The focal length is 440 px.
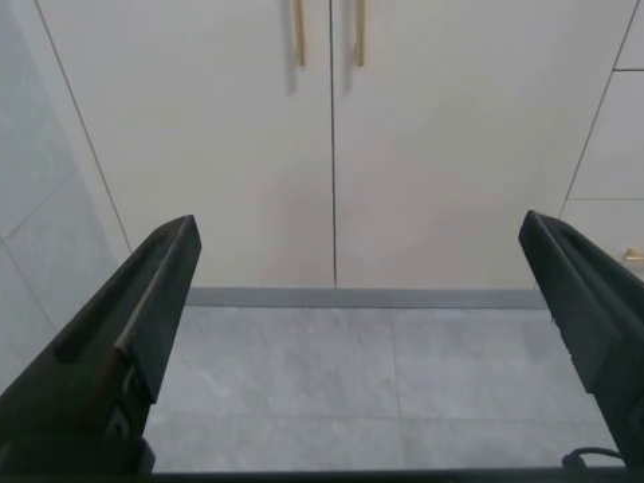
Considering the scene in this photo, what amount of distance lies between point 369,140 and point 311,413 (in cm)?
50.9

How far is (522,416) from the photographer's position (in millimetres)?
803

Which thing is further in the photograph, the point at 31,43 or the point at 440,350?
the point at 440,350

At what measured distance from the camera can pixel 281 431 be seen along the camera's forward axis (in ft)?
2.594

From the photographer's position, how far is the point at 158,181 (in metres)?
0.767

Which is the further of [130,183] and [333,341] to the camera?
[333,341]

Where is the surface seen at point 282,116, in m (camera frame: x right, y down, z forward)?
(-0.062, -0.195, 0.684)

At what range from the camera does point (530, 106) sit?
0.665 metres

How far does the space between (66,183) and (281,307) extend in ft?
1.657

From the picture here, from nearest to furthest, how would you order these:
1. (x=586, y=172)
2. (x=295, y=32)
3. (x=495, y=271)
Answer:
(x=295, y=32) → (x=586, y=172) → (x=495, y=271)

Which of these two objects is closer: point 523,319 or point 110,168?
point 110,168

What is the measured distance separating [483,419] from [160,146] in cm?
75.3

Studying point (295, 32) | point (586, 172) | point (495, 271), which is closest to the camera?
point (295, 32)

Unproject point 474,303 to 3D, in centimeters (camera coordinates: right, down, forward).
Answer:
(35.2, 14.5, 99.9)

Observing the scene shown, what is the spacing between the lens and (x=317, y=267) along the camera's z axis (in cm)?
88.6

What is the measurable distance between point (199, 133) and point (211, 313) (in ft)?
1.504

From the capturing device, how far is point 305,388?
85.7 cm

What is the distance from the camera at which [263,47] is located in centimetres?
62.2

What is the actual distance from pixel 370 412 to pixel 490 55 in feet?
2.097

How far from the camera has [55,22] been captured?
60.6 centimetres

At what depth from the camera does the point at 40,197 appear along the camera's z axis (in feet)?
2.197

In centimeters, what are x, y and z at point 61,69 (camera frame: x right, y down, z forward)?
(-38.4, -25.4, 64.7)

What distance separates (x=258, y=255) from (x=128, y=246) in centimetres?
25.5
